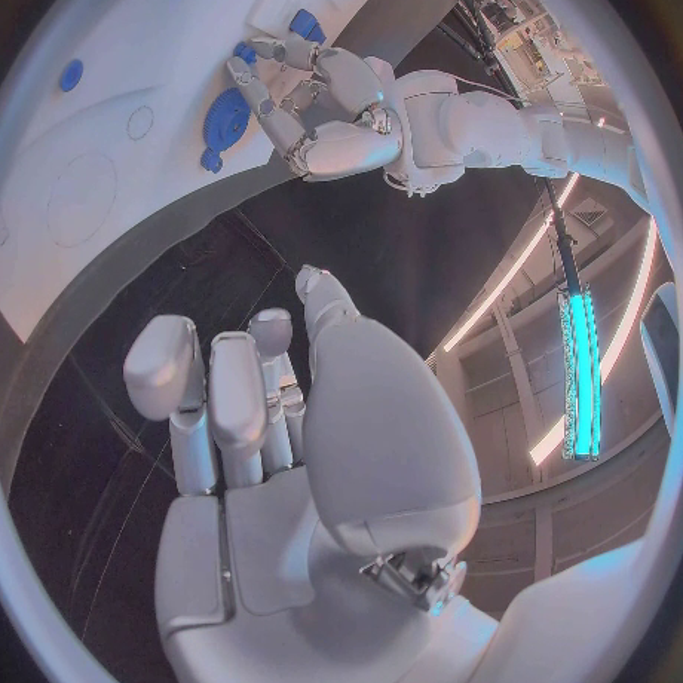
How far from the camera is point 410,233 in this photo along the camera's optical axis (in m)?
0.948

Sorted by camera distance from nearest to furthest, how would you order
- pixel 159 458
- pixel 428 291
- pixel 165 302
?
pixel 159 458 → pixel 165 302 → pixel 428 291

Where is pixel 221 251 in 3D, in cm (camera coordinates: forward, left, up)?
(70.3, 48.9, 30.1)

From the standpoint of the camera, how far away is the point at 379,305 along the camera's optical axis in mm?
1137

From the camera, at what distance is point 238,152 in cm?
20.8

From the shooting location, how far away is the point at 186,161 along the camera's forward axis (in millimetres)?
137

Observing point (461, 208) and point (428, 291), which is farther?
point (428, 291)

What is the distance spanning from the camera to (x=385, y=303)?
1.133 metres

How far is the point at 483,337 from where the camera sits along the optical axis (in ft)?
8.399

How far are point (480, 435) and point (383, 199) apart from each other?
2775mm

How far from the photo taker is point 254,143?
22.5 centimetres

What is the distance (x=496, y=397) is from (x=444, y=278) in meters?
2.131

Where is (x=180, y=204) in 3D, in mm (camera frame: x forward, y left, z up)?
(173, 195, 137)

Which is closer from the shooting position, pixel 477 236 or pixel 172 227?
pixel 172 227

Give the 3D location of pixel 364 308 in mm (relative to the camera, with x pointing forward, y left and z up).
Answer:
(1131, -132, 152)

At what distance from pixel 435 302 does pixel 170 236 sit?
4.082ft

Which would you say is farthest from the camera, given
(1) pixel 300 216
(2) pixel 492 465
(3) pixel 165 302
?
(2) pixel 492 465

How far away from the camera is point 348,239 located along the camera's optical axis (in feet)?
3.119

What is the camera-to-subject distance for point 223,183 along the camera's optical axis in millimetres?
231

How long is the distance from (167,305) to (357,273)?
0.879 metres

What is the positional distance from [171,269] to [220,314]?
0.238 m

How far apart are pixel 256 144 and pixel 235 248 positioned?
61.9 cm

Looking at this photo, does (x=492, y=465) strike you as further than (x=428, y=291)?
Yes
